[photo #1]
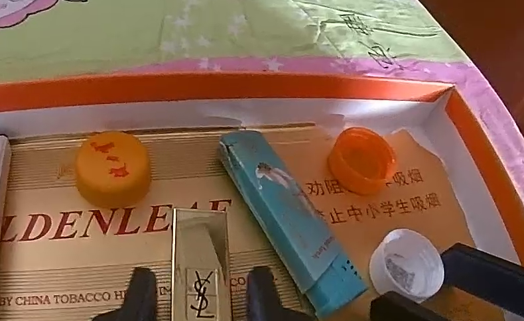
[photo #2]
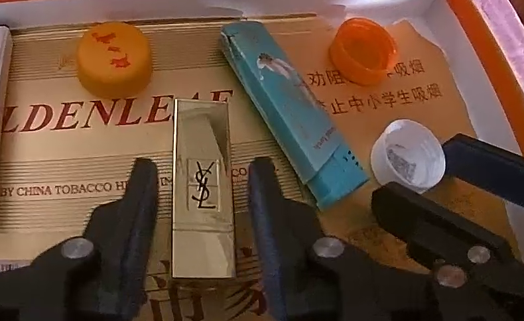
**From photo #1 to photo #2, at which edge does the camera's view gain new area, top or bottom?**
bottom

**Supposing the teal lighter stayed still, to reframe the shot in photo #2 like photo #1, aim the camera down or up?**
up

